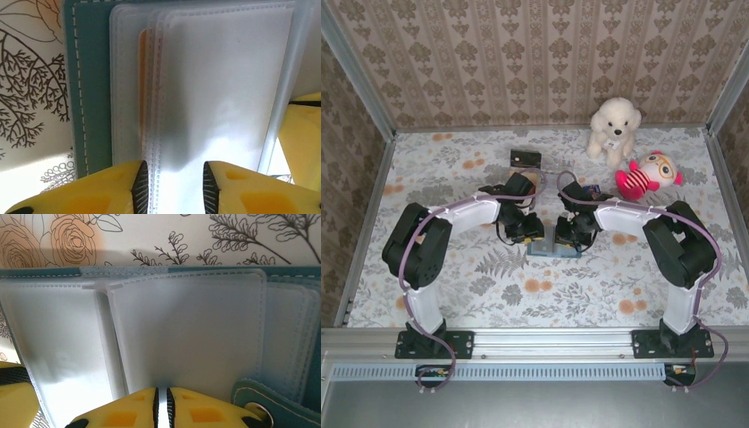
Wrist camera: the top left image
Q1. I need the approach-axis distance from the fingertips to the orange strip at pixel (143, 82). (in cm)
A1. 0.6cm.

